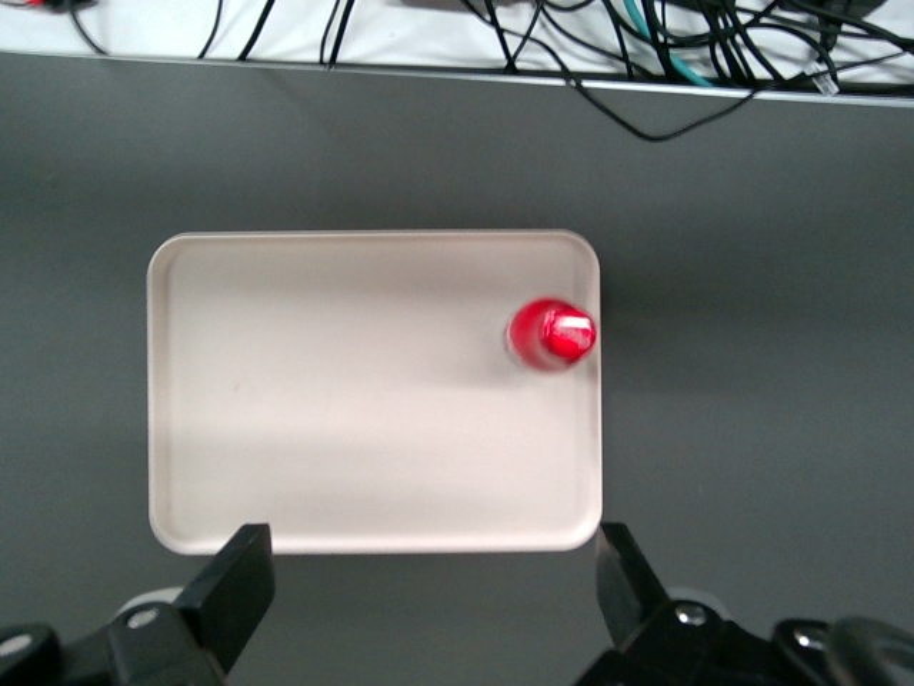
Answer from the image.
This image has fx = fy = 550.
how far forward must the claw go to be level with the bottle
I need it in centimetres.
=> Approximately 16.4 cm.
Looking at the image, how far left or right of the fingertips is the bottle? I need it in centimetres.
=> My estimate is 5.8 cm right.
